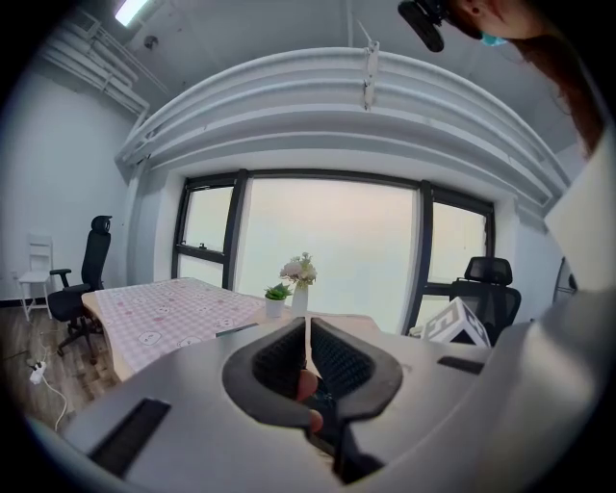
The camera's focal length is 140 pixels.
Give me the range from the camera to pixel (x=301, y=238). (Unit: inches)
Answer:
It's 49.2 inches away.
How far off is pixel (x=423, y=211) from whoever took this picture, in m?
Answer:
The depth is 1.001 metres.
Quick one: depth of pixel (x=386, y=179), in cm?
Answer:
The depth is 107.9 centimetres.
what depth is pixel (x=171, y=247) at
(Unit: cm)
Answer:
Its depth is about 147.0 centimetres.
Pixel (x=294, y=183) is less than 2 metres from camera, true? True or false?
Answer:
true
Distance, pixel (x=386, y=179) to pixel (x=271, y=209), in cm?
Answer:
Around 105.0 centimetres.
